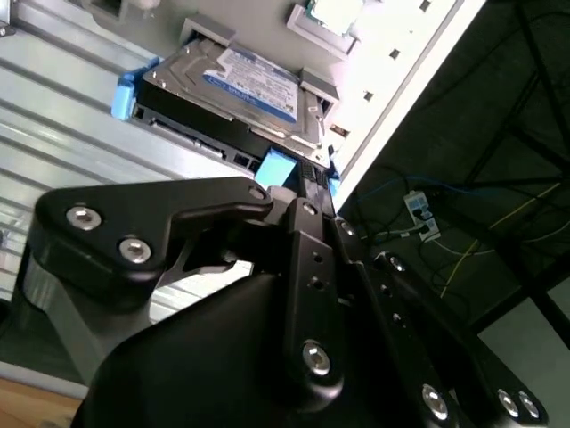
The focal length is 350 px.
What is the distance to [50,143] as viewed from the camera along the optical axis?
0.352 m

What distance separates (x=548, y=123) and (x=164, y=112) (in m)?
1.335

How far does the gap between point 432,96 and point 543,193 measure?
56.9cm

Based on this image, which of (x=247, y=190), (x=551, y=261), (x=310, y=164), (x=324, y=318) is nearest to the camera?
(x=324, y=318)

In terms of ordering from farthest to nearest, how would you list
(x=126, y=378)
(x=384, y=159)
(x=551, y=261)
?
(x=551, y=261)
(x=384, y=159)
(x=126, y=378)

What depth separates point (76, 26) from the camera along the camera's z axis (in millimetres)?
292

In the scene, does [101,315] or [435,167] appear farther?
[435,167]

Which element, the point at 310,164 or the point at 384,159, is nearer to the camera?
the point at 310,164

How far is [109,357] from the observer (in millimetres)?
58

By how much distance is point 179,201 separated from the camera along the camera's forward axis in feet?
0.301

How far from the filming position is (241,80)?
0.714 ft

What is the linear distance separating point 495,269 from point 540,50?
2.752 feet

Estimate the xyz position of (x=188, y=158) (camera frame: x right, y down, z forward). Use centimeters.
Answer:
(-9.7, -5.5, 35.7)

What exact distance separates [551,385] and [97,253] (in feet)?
5.596

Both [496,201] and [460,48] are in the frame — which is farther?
[496,201]

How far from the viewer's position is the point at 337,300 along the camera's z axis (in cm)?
8.4

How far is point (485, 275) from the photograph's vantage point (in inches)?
57.76

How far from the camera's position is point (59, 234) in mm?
65

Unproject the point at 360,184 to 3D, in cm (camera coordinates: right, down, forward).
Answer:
(28.1, -10.4, 130.1)

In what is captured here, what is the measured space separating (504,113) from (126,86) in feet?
4.179

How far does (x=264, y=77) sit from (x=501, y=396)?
0.739 ft

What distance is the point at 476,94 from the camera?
3.610 ft

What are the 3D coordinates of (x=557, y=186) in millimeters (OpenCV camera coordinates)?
(974, -91, 1238)
